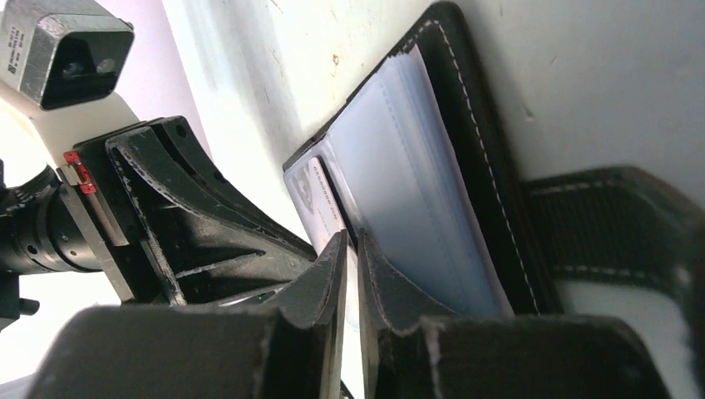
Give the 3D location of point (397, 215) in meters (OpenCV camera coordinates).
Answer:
(0.013, 0.005, 0.112)

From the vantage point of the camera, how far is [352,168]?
0.130 m

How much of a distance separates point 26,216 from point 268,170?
0.147 metres

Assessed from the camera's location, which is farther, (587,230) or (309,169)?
(309,169)

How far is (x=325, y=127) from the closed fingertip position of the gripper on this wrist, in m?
0.049

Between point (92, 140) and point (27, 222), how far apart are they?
7.3cm

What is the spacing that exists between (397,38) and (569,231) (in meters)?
0.063

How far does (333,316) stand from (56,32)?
0.161 metres

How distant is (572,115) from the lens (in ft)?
0.202

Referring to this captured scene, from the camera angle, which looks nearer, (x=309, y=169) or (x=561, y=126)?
(x=561, y=126)

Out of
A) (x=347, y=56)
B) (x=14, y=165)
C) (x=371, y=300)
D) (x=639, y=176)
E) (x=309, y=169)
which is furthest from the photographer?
(x=14, y=165)

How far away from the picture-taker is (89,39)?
0.501 ft

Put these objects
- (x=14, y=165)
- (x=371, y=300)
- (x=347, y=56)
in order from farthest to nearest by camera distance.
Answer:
(x=14, y=165) → (x=347, y=56) → (x=371, y=300)

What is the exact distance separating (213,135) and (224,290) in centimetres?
39.8

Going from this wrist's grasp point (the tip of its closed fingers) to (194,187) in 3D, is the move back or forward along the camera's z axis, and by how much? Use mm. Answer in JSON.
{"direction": "forward", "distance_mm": 36}

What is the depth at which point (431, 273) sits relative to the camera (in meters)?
0.106

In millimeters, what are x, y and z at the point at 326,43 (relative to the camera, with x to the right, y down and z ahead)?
(-11, -57, 131)

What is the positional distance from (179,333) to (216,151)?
1.917 feet

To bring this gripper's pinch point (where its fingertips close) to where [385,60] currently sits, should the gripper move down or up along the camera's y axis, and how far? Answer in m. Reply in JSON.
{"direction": "up", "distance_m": 0.056}

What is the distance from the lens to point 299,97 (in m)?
0.173

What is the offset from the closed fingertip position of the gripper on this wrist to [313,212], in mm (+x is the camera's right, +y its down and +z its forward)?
(-19, -11, 28)

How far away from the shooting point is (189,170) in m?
0.194

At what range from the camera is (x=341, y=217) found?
0.496 feet

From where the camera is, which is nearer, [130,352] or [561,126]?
[130,352]

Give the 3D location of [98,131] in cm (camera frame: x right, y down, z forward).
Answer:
(-13.0, -3.4, 18.0)

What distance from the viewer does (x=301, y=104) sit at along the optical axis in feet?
0.572

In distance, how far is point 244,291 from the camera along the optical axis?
0.203m
